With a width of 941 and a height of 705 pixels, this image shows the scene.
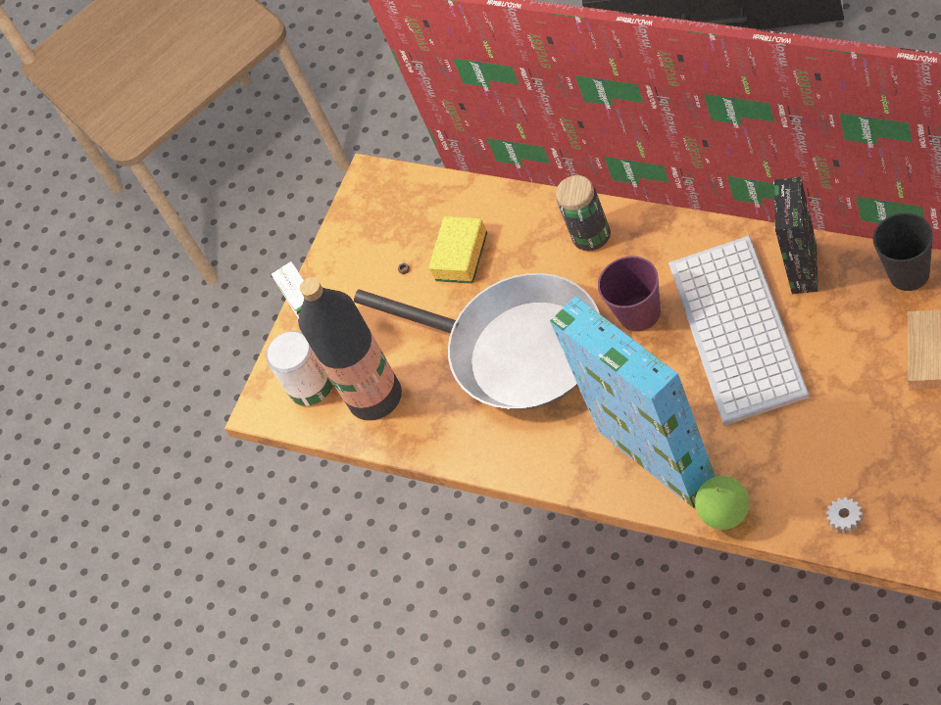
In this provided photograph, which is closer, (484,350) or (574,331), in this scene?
(574,331)

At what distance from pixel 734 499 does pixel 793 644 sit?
0.92 metres

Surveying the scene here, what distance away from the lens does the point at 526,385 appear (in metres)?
3.27

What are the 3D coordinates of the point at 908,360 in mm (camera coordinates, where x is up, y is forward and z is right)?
(-12, 3099, 625)

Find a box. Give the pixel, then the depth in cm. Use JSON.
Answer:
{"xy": [634, 399], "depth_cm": 290.8}

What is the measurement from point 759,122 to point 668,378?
760 mm

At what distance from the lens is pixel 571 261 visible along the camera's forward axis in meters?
3.38

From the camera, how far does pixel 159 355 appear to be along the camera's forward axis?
14.984ft

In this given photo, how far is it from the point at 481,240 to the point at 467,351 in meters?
0.20

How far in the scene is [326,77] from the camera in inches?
191.20

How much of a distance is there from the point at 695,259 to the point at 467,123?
0.66 meters

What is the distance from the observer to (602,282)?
127.63 inches

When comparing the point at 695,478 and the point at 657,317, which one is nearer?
the point at 695,478

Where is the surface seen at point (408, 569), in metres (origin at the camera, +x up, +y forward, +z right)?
(-0.414, 4.136, -0.119)

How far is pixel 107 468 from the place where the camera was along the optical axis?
4.45 meters

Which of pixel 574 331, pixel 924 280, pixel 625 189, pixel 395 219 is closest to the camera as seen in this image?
pixel 574 331

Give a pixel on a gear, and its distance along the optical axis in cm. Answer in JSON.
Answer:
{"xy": [842, 509], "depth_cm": 301.7}

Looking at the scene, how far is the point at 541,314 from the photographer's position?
333.5cm

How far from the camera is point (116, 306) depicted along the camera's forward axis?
15.317 feet
